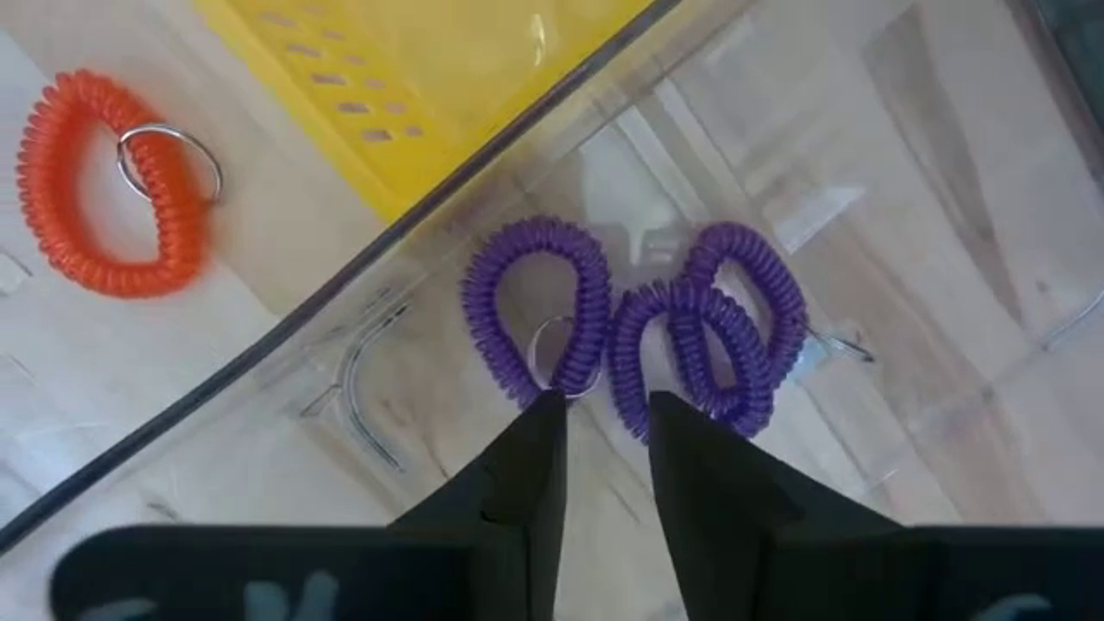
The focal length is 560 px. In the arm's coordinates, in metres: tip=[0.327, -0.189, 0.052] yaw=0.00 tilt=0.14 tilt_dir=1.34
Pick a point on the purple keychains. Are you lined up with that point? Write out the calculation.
Purple keychains: at (680, 337)
Going straight down, the gripper lands at: (584, 336)
Error right in the picture ~ 0.028 m
Error up in the picture ~ 0.000 m
Picture right, in the arm's axes = (cos(yaw), sin(yaw)) = (cos(0.00), sin(0.00)) = (1.000, 0.000)
Picture up, in the arm's axes = (-sin(yaw), cos(yaw)) = (0.000, 1.000)
Move = error right * picture right + error up * picture up = 0.028 * (1.000, 0.000) + 0.000 * (0.000, 1.000) = (0.028, 0.000) m
New position = tip + move = (0.327, -0.189) + (0.028, 0.000) = (0.355, -0.189) m
Length of the move = sqrt(0.028**2 + 0.000**2) = 0.028 m
Lined up (within 0.02 m)? 0.028 >= 0.02, so no
